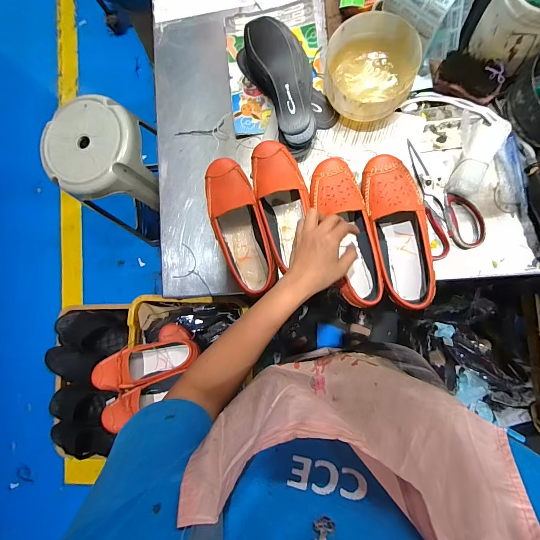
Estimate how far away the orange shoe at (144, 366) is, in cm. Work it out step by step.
Edges: (91, 377), (197, 351)
Real span parallel to the image plane: about 25.2 cm
Apparent span = sqrt((197 - 91)^2 + (377 - 351)^2) = 109 px
Focal length: about 310 px
Depth = focal length * real span / apparent span = 310 * 25.2 / 109 = 71.7 cm
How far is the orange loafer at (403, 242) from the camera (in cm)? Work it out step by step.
Edges: (380, 154), (420, 310)
Real span parallel to the image plane: about 26.1 cm
Apparent span = sqrt((420 - 380)^2 + (310 - 154)^2) = 161 px
Depth = focal length * real span / apparent span = 310 * 26.1 / 161 = 50.3 cm
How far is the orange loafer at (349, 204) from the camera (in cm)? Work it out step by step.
Edges: (323, 160), (372, 306)
Real span parallel to the image plane: about 25.6 cm
Apparent span = sqrt((372 - 323)^2 + (306 - 160)^2) = 154 px
Depth = focal length * real span / apparent span = 310 * 25.6 / 154 = 51.5 cm
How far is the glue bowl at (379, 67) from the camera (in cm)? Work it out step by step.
Edges: (372, 11), (372, 122)
Real span parallel to the image plane: about 19.0 cm
Apparent span = 122 - 11 = 111 px
Depth = focal length * real span / apparent span = 310 * 19.0 / 111 = 53.1 cm
